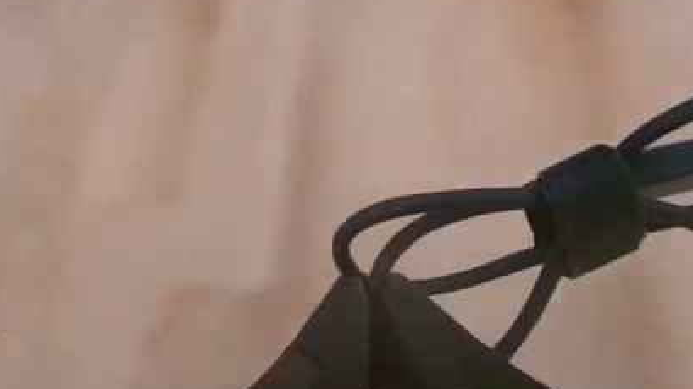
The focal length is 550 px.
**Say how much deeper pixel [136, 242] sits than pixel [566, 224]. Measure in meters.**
0.113

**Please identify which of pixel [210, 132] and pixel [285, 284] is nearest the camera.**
pixel [285, 284]

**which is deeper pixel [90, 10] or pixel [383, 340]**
pixel [90, 10]

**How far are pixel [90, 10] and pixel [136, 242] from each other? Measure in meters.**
0.140

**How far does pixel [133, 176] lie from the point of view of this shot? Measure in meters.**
0.232

